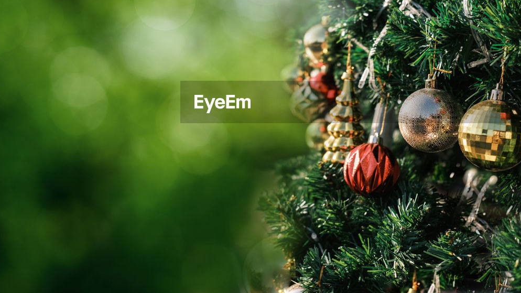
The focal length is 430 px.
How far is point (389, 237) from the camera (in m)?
0.43
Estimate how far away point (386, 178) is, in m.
0.45
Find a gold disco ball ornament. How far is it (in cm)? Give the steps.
Position in the image: (494, 134)
Edge pixels: (491, 91), (498, 170)
Size in the image = sqrt((498 - 491)^2 + (170 - 91)^2) = 79 px
Actual size ≈ 6.6 cm
Distance = focal length * actual size / size in the image = 430 * 6.6 / 79 = 35.9 cm
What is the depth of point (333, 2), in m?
0.53
